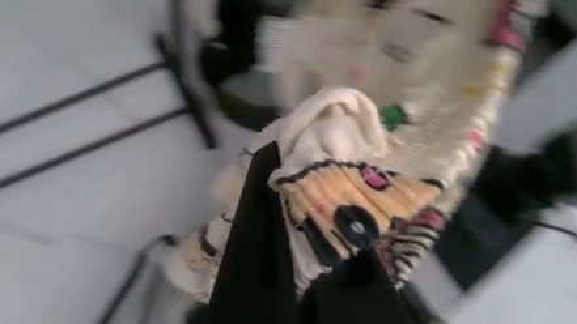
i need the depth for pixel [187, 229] 1047 mm
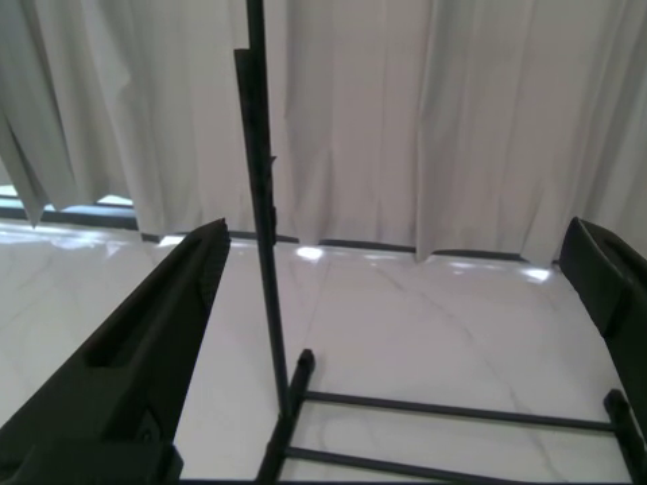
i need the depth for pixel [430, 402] 984 mm
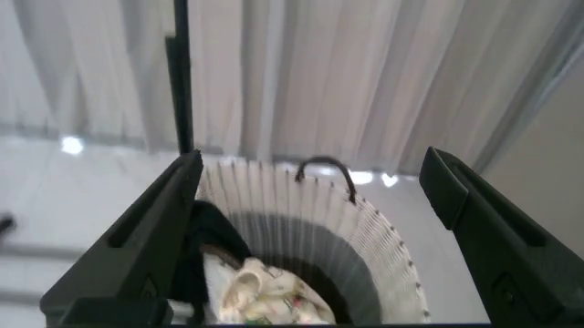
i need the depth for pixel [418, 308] 475 mm
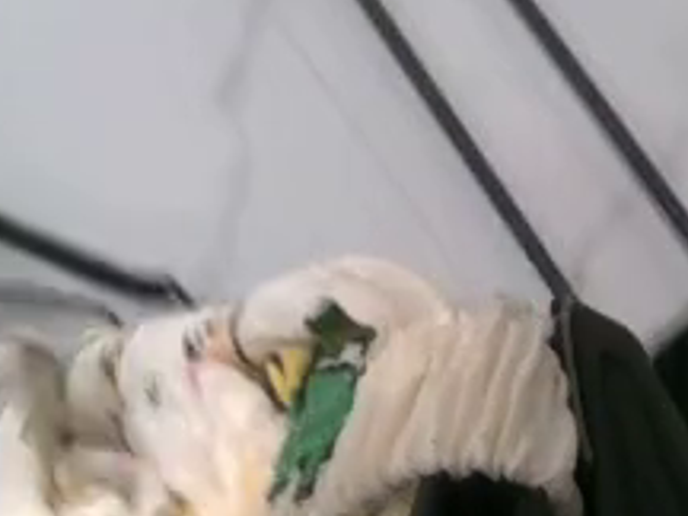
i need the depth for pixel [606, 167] 1097 mm
